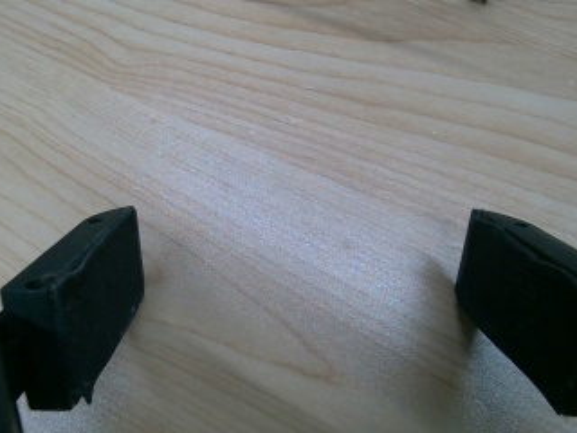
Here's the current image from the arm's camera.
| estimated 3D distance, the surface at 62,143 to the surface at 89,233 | 0.061 metres. |
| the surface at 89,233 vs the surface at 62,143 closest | The surface at 89,233. |
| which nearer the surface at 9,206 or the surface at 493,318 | The surface at 493,318. |
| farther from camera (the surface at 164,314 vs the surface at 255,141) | The surface at 255,141. |
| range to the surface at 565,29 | 0.151 metres. |
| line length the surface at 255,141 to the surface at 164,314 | 0.058 metres. |
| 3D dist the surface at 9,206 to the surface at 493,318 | 0.126 metres. |
